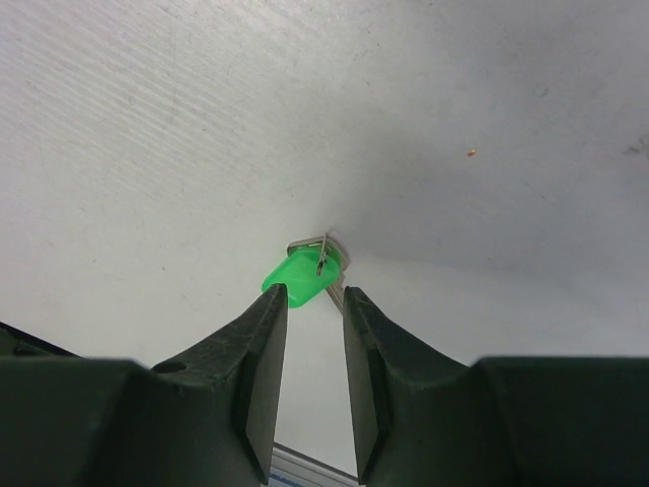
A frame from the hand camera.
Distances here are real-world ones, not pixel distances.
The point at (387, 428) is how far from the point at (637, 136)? about 11.4 centimetres
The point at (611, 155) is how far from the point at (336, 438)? about 27.2 centimetres
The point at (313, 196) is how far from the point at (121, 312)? about 15.5 centimetres
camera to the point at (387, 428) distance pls about 6.0 centimetres
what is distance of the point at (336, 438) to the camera about 30.9 centimetres
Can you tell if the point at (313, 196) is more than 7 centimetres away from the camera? yes
